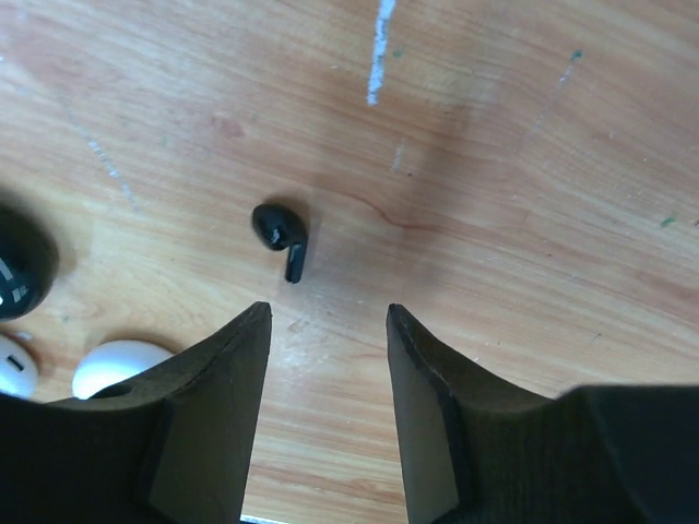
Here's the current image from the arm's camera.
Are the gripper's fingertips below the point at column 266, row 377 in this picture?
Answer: no
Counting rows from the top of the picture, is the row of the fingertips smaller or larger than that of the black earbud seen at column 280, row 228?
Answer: larger
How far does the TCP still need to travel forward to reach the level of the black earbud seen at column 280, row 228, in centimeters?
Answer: about 1.4 cm
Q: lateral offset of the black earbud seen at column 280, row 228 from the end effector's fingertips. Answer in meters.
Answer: 0.015 m left
